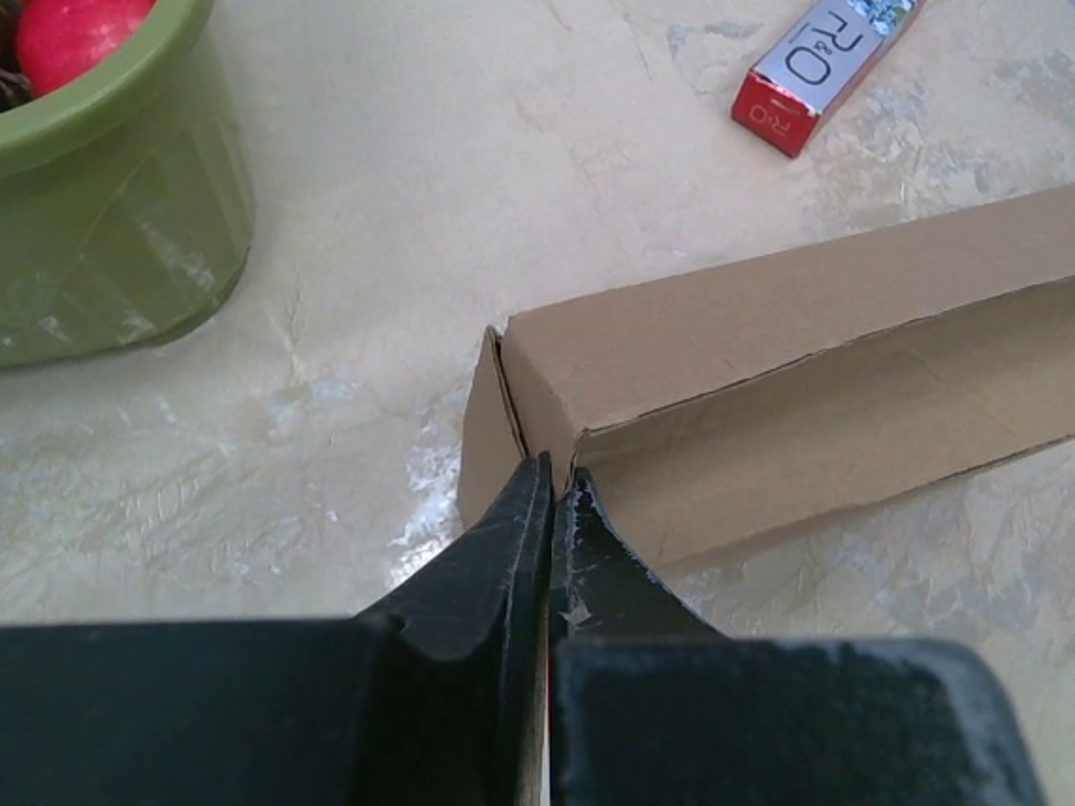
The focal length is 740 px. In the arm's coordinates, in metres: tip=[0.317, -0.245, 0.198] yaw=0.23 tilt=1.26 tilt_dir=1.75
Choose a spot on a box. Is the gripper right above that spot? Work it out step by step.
Box: pixel (695, 386)
Going straight down, the gripper lands at: (557, 481)
Offset right in the image ≈ 0.023 m
Offset up in the image ≈ 0.014 m
Image right, in the arm's axes = (cos(yaw), sin(yaw)) = (cos(0.23), sin(0.23)) = (0.974, 0.228)
Image up, in the arm's axes = (-sin(yaw), cos(yaw)) = (-0.228, 0.974)
Move = offset right · image right + offset up · image up = 0.023 · (0.974, 0.228) + 0.014 · (-0.228, 0.974) = (0.019, 0.019) m
Target = tip + move = (0.317, -0.245) + (0.019, 0.019) = (0.336, -0.226) m
Length of the move = √(0.019² + 0.019²) = 0.027 m
Lined up (within 0.02 m)? 0.027 ≥ 0.02, so no
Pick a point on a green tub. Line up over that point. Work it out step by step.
Green tub: pixel (119, 204)
Going straight down, the gripper lands at: (557, 481)
Offset right in the image ≈ -0.131 m
Offset up in the image ≈ 0.098 m
Image right, in the arm's axes = (cos(yaw), sin(yaw)) = (cos(0.23), sin(0.23)) = (0.974, 0.228)
Image up, in the arm's axes = (-sin(yaw), cos(yaw)) = (-0.228, 0.974)
Move = offset right · image right + offset up · image up = -0.131 · (0.974, 0.228) + 0.098 · (-0.228, 0.974) = (-0.150, 0.066) m
Target = tip + move = (0.317, -0.245) + (-0.150, 0.066) = (0.167, -0.179) m
Length of the move = √((-0.150)² + 0.066²) = 0.164 m
Lined up already (within 0.02 m)? 0.164 ≥ 0.02, so no
